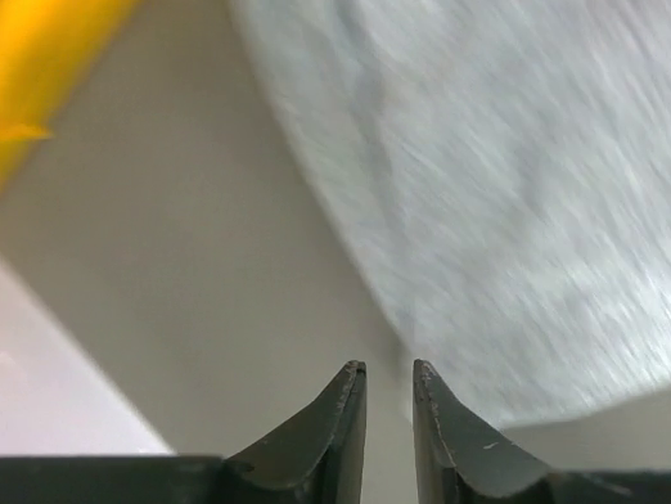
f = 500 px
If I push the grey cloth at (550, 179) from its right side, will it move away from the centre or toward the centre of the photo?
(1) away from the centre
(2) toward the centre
2
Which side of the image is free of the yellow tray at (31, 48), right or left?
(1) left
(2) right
2
